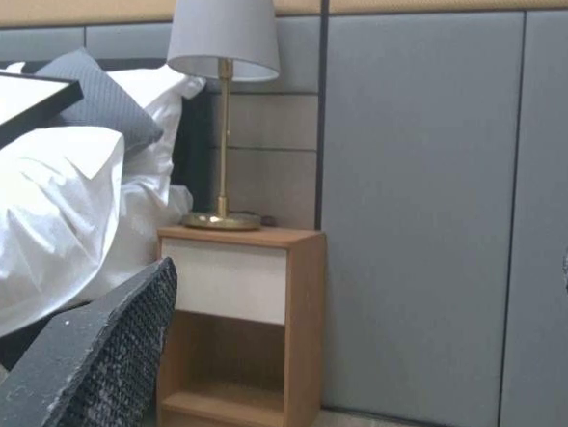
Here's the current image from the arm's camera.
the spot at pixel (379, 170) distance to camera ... 4.3 ft
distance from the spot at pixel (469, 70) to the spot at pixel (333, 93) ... 1.2 ft
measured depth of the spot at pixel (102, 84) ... 4.0 ft
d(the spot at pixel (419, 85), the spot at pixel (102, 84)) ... 2.7 ft
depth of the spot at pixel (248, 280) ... 3.6 ft
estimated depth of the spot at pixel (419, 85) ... 4.2 ft
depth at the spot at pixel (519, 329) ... 3.9 ft
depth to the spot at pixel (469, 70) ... 4.0 ft
